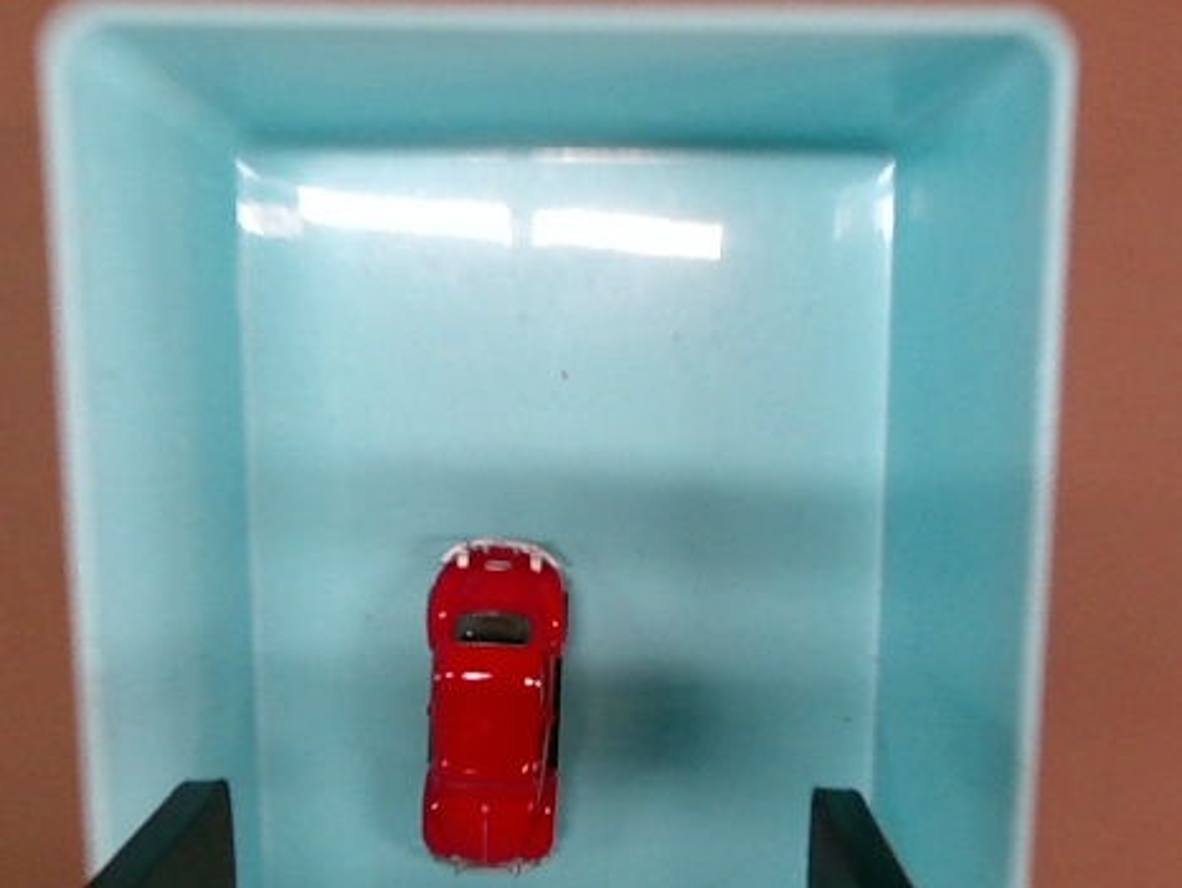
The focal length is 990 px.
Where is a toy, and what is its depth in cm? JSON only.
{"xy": [495, 691], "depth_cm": 30.4}
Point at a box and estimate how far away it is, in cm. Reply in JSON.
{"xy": [972, 480], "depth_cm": 27.3}
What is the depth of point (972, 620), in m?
0.272
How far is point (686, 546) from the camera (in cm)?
34.2
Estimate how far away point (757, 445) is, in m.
0.339
